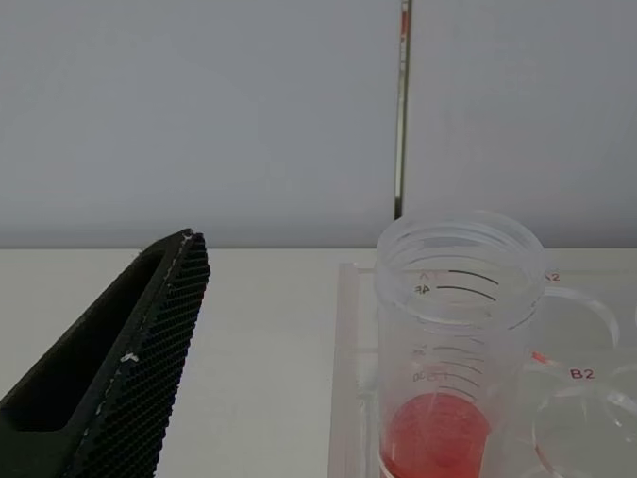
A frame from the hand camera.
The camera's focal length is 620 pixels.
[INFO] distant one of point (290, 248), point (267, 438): Point (290, 248).
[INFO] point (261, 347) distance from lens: 10.0 inches.
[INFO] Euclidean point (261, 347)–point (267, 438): 1.7 inches.
